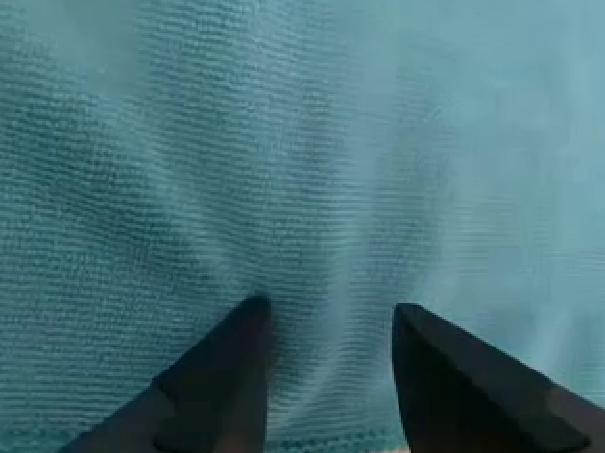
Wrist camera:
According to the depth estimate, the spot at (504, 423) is 3 in from the camera.
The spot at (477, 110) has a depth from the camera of 5 in.
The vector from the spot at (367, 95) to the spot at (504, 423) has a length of 3 in.
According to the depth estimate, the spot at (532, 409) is 3 in from the camera.
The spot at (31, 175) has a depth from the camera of 4 in.
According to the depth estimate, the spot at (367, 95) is 5 in from the camera.
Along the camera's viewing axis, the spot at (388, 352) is 5 in out.
